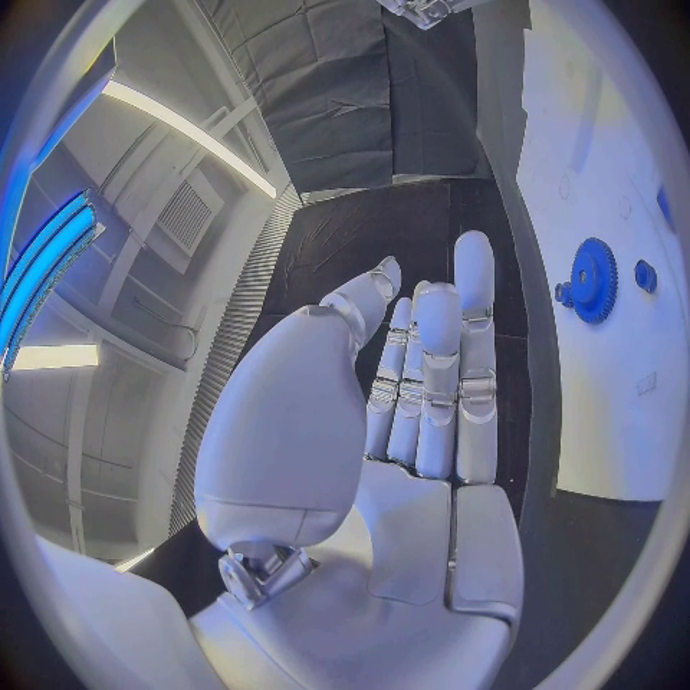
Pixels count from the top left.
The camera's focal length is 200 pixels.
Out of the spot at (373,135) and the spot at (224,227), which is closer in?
The spot at (373,135)
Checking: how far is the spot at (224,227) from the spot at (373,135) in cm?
Approximately 180 cm
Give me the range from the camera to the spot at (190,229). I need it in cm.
Approximately 145 cm
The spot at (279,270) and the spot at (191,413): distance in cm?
Approximately 122 cm
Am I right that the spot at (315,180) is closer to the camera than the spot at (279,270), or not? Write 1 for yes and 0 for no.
1
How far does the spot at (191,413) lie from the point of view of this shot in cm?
Approximately 132 cm
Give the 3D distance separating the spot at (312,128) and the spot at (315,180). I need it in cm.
Approximately 32 cm
